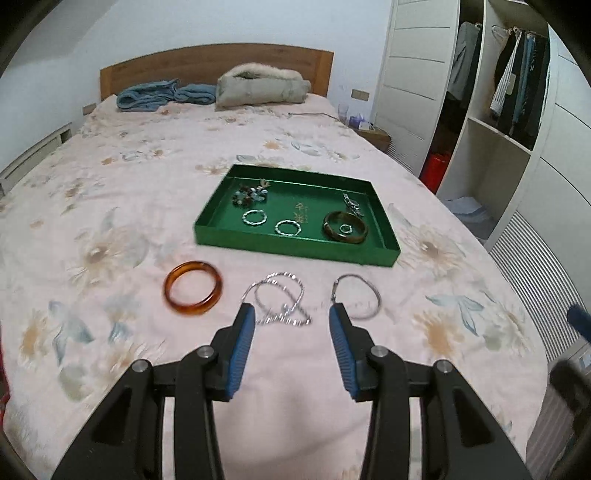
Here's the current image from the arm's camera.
Q: Range to the point at <299, 162>?
a: 254.8 centimeters
b: 119.7 centimeters
c: 56.2 centimeters
A: c
Q: Range to the point at <235, 68>?
a: 180.0 centimeters
b: 104.4 centimeters
A: b
Q: Range to the point at <337, 60>?
a: 131.7 centimeters
b: 79.6 centimeters
c: 48.1 centimeters
A: a
Q: Range to the point at <222, 62>?
a: 57.7 centimeters
b: 116.3 centimeters
c: 28.7 centimeters
A: b
Q: Range to the point at <388, 75>?
a: 70.9 centimeters
b: 136.0 centimeters
A: b
Q: Range to the point at <377, 93>?
a: 49.4 centimeters
b: 277.5 centimeters
c: 156.1 centimeters
d: 87.8 centimeters
A: c
Q: From this vantage point, how far off is the point at <258, 135>?
a: 17.2 centimeters
b: 72.3 centimeters
c: 148.5 centimeters
d: 35.2 centimeters
A: b
Q: How far do you reckon the point at <337, 60> is from the point at <258, 135>?
a: 71.8 centimeters
b: 133.2 centimeters
A: b
